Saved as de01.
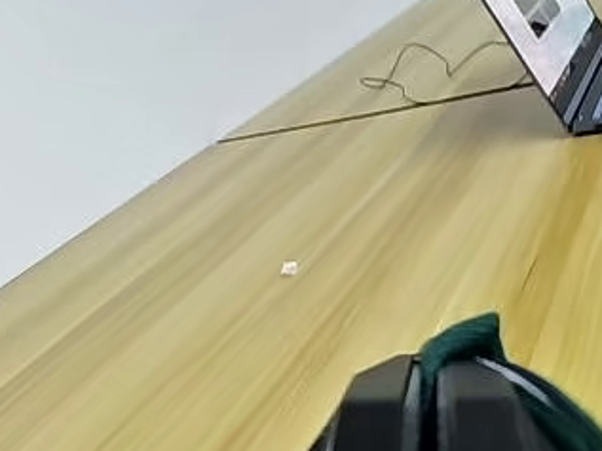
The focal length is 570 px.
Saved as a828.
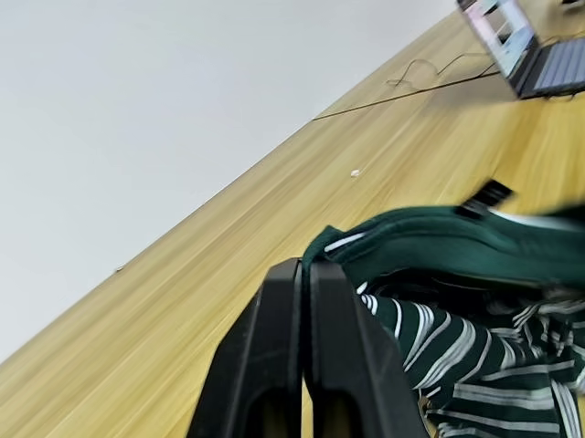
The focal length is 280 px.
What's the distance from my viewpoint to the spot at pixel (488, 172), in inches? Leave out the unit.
15

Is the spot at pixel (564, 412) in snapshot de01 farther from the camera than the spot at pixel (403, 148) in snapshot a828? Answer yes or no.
No

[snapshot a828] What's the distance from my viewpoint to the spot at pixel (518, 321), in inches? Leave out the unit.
9

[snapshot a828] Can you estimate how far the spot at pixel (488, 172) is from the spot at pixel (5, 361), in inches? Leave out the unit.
38

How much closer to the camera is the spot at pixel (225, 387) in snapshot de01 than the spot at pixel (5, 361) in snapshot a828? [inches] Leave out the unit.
5

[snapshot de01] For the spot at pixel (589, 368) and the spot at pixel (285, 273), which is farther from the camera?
spot at pixel (285, 273)

